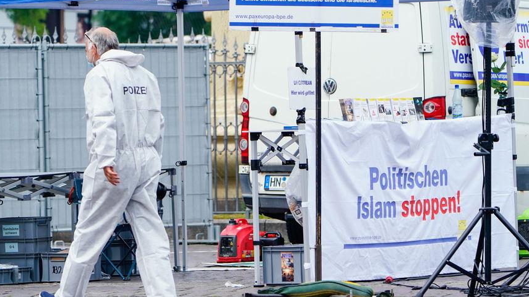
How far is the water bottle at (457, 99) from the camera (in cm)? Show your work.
Endpoints: (457, 84), (457, 118)
Actual size ≈ 29.9 cm
Size in the image = 118 − 84 = 34 px
Focal length ≈ 2100 px
Distance from the camera = focal length × actual size ÷ size in the image = 2100 × 29.9 ÷ 34 = 1846.8 cm
